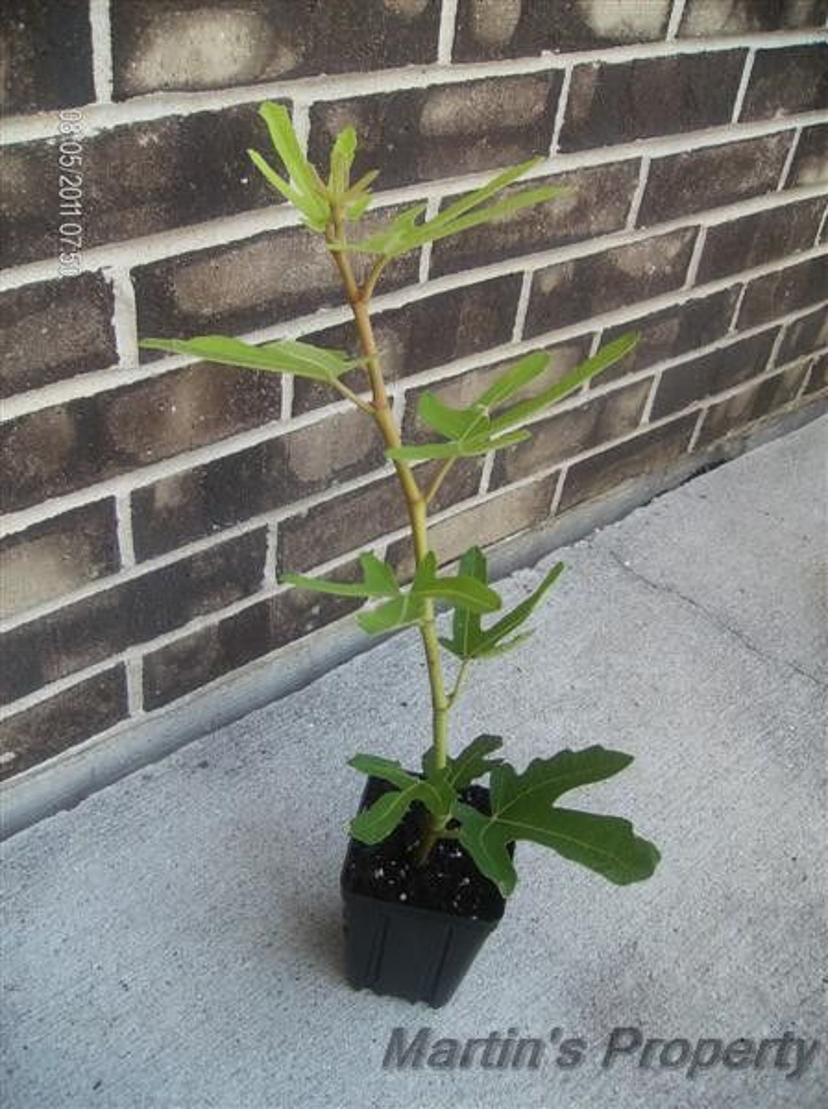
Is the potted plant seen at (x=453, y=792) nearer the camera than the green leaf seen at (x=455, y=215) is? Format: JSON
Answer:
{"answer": false}
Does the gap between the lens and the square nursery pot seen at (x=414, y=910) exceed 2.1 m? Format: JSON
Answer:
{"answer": false}
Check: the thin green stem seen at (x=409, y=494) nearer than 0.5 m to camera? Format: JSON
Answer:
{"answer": false}
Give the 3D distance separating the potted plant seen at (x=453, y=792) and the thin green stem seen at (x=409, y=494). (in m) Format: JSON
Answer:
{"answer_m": 0.195}
